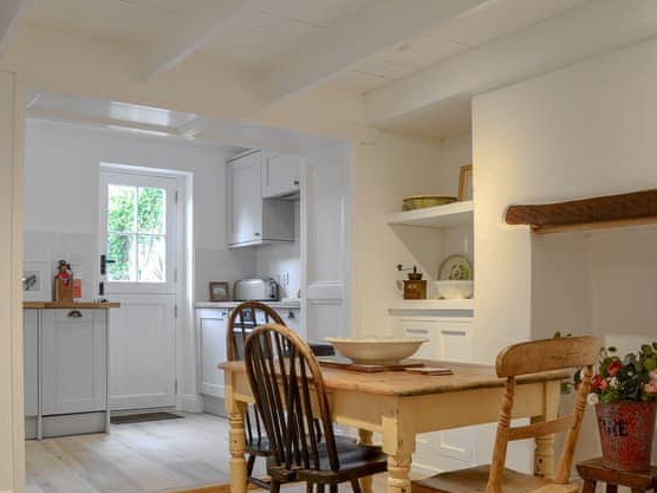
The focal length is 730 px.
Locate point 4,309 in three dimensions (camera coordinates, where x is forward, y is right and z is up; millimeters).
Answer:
(3387, -1481, -287)

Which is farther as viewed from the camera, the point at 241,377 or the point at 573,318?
the point at 573,318

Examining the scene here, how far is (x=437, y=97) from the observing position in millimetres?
4016

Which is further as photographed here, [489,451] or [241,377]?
[489,451]

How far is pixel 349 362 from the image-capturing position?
275 cm

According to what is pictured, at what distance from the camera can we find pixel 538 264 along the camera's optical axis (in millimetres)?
3565

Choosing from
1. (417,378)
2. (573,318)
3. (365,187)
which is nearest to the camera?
(417,378)

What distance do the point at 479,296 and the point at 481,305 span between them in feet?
0.17

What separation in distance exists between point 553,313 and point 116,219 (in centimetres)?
397

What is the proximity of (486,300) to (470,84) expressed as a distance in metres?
1.13

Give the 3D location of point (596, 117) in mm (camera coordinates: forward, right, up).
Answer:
(3244, 1188, 572)

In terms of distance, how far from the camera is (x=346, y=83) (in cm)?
435

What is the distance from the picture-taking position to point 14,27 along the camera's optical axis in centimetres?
308

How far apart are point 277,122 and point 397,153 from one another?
0.86m

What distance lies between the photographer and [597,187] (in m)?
3.23

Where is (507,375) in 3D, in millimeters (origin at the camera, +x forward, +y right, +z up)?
(1950, 480, -345)

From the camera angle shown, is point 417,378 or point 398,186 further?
point 398,186

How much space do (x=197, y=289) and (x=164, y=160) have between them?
114 centimetres

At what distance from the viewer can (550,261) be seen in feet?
11.8

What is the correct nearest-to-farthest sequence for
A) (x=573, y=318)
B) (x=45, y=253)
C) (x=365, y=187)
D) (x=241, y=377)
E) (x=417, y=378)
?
(x=417, y=378), (x=241, y=377), (x=573, y=318), (x=365, y=187), (x=45, y=253)

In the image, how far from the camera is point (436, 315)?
4.19 metres

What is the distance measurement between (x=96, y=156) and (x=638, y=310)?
4310 millimetres

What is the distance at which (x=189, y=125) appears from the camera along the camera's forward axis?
427cm
